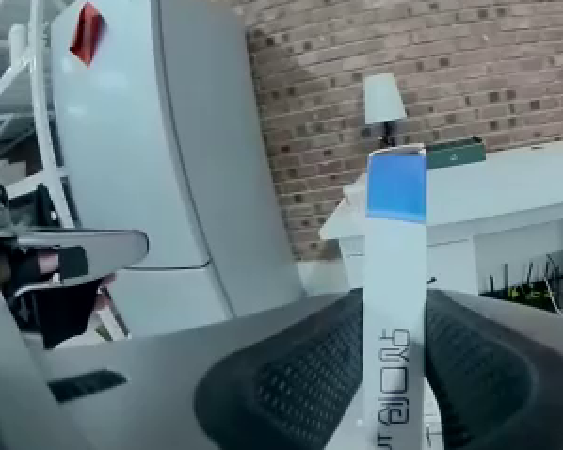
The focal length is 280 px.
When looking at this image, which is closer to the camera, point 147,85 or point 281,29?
point 147,85

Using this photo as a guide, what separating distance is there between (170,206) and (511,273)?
1.374 metres

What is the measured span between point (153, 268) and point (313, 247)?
2.434 feet

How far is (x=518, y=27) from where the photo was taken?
698mm

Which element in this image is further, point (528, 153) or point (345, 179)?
point (345, 179)

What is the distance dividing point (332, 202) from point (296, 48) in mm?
720

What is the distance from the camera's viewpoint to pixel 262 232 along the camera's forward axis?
1231mm

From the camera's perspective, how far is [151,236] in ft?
2.967

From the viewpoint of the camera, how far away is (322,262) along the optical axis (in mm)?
1449

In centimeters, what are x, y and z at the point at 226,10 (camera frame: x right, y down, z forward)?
(-28.1, -81.2, 98.3)

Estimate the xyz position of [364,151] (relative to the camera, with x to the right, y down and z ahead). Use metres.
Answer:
(0.346, -0.310, 1.178)

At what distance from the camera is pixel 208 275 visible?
90.0 centimetres

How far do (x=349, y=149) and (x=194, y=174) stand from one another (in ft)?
2.152

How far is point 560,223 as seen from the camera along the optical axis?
813 millimetres

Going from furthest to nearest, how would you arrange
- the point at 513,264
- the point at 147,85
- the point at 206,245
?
the point at 513,264, the point at 206,245, the point at 147,85

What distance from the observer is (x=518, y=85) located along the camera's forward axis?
79.9cm

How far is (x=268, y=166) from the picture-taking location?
4.280 feet

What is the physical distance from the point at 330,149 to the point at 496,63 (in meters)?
0.832

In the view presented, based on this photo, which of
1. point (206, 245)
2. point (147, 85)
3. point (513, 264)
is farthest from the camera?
point (513, 264)

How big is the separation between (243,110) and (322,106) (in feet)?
1.102

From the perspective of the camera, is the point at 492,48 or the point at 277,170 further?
the point at 277,170

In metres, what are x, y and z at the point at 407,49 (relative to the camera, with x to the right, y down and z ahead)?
(0.478, -0.708, 0.936)

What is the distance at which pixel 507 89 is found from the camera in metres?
0.826
